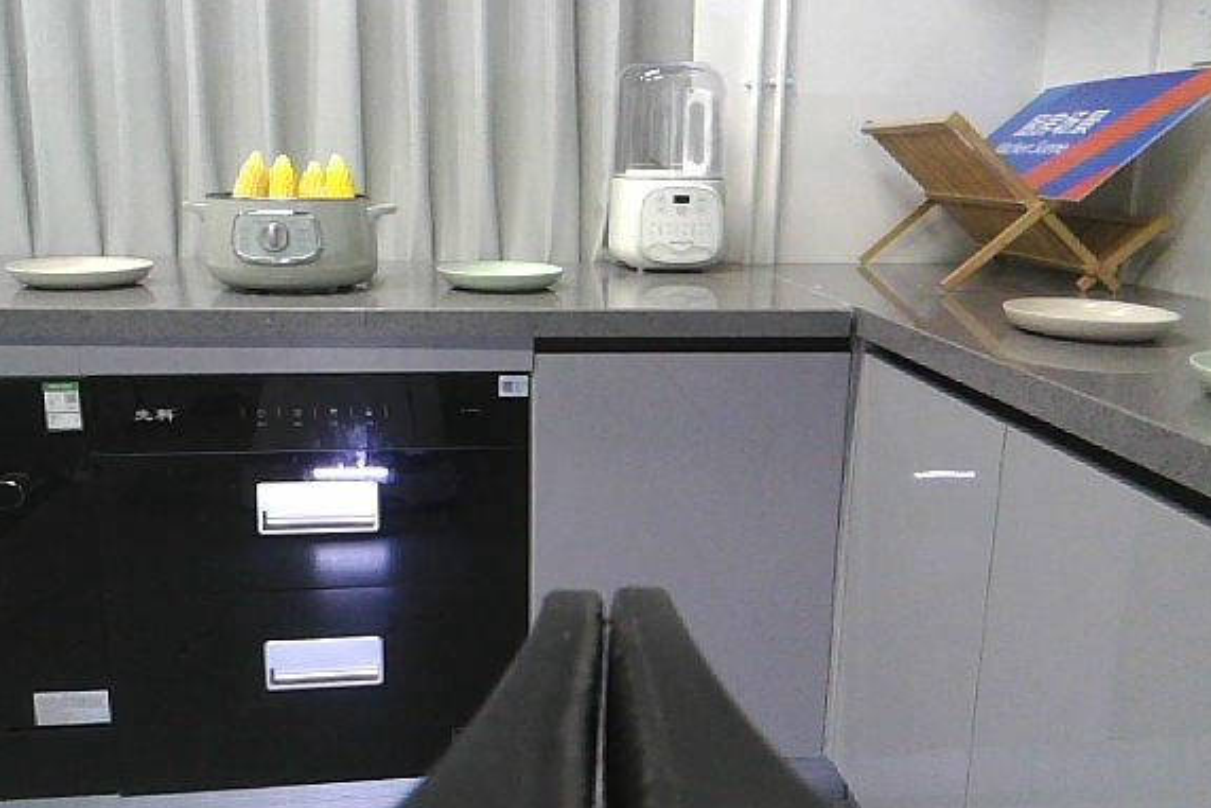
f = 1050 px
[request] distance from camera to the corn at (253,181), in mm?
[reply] Roughly 1610 mm from the viewpoint.
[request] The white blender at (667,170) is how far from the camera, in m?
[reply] Somewhere near 1.900 m.
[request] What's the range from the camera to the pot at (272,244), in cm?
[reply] The camera is 147.4 cm from the pot at (272,244).
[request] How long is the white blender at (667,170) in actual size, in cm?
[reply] I make the white blender at (667,170) about 36.6 cm.
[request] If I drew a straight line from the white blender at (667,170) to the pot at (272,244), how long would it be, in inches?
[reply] They're about 29.2 in apart.
